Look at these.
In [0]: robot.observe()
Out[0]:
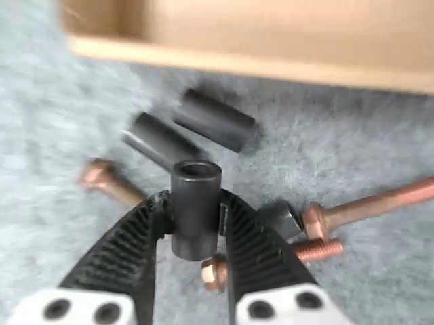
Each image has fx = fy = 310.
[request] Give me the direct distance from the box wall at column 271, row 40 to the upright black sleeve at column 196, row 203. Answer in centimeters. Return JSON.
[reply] {"result_cm": 8.2}
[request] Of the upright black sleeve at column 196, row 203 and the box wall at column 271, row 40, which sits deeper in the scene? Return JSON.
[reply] {"result": "box wall"}
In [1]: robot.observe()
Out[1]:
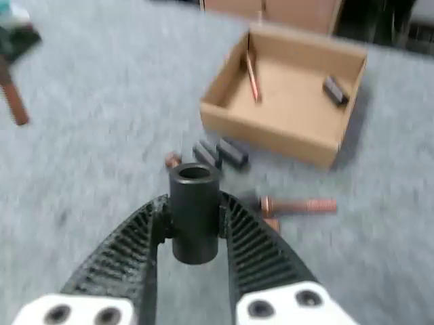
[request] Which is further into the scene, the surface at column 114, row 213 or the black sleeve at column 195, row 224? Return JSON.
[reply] {"result": "surface at column 114, row 213"}
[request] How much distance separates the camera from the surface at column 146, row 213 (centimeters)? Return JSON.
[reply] {"result_cm": 11.3}
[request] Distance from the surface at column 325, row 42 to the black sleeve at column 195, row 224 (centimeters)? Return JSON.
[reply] {"result_cm": 34.6}
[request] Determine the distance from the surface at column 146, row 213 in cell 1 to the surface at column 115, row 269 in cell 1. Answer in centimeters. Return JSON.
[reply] {"result_cm": 2.9}
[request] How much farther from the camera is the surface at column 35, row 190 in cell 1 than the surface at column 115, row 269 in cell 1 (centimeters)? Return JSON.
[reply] {"result_cm": 25.7}
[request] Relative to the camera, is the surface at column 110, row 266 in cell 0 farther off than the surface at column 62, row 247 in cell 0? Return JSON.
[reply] {"result": false}
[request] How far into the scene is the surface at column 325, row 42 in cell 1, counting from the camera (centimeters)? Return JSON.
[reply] {"result_cm": 38.3}
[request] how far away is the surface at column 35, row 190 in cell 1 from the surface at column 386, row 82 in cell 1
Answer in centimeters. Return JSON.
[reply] {"result_cm": 43.4}
